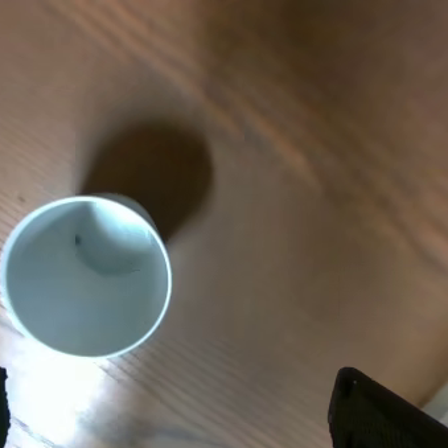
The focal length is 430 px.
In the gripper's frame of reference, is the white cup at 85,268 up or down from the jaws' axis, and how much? 6.1 centimetres down
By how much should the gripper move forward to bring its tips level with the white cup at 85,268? Around 16.4 centimetres
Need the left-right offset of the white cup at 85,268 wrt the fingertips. 4.8 centimetres left
